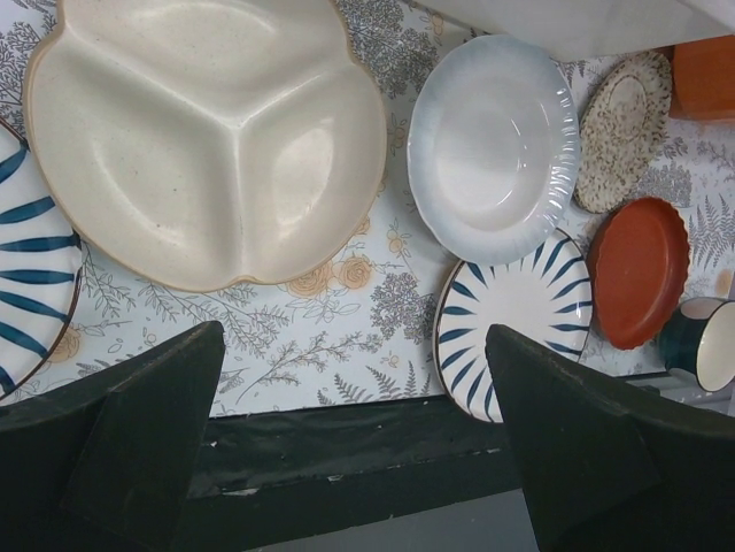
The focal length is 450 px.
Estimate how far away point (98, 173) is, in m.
0.258
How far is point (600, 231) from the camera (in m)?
0.476
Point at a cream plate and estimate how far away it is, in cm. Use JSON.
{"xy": [624, 121], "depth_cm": 46.7}
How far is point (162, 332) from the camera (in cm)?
31.3
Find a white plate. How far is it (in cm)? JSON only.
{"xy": [208, 135], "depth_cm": 27.3}
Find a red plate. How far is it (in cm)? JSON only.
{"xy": [639, 252], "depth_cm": 52.4}
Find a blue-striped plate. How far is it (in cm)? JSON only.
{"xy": [540, 293], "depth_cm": 45.8}
